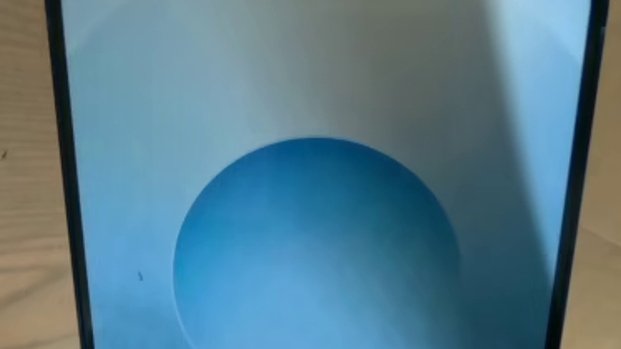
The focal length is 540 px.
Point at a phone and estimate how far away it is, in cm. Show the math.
Position in the image: (326, 90)
Edges: (71, 235), (576, 234)
Span in pixels = √((576 − 71)² + (235 − 234)²) = 505 px
Physical span ≈ 7.4 cm
Depth = focal length × physical span ÷ span in pixels = 540 × 7.4 ÷ 505 = 7.9 cm
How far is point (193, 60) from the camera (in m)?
0.073
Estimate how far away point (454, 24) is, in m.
0.071
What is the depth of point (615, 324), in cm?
76.3
